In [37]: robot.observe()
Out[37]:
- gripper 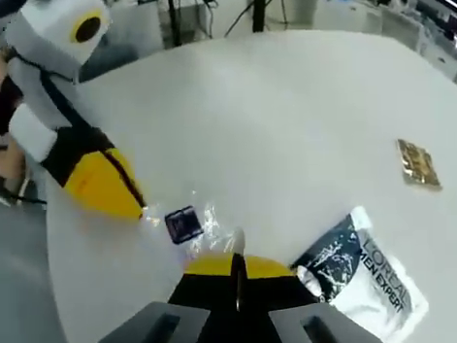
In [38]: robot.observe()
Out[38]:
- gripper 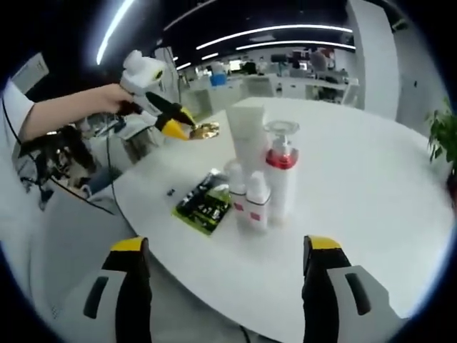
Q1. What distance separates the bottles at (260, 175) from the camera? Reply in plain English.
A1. Depth: 18.3 cm.

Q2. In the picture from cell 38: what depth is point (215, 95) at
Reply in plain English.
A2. Roughly 272.3 cm.

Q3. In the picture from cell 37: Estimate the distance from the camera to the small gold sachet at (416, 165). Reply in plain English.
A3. 15.8 cm or so.

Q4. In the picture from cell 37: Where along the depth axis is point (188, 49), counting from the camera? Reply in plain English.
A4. Somewhere near 32.8 cm.

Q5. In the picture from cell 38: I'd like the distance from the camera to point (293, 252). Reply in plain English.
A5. 19.5 cm or so.

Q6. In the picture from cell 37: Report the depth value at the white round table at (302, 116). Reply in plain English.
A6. Roughly 20.4 cm.

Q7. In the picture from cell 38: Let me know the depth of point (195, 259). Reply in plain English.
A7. Approximately 22.1 cm.

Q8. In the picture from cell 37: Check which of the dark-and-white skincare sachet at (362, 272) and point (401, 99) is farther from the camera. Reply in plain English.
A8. Point (401, 99), it's more distant.

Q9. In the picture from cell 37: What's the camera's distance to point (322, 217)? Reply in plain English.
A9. Somewhere near 13.8 cm.

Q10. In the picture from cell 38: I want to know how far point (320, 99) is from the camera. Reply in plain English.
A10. About 245.6 cm from the camera.

